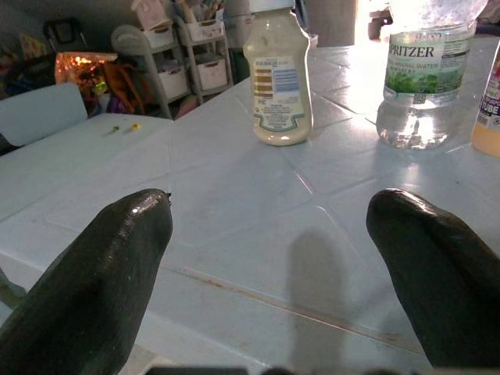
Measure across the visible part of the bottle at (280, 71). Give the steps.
True span ≈ 5.0 cm
Endpoints: (251, 73), (306, 71)
Span in the image = √((306 − 251)² + (73 − 71)²) = 55 px
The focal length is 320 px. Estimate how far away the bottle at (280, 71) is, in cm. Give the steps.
Distance = focal length × true span / span in the image = 320 × 5.0 / 55 = 29.1 cm
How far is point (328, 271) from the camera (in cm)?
18.0
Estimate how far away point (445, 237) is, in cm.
6.9
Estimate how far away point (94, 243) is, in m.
0.067
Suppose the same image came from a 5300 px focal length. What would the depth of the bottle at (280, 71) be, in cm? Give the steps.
Distance = focal length × true span / span in the image = 5300 × 5.0 / 55 = 481.8 cm
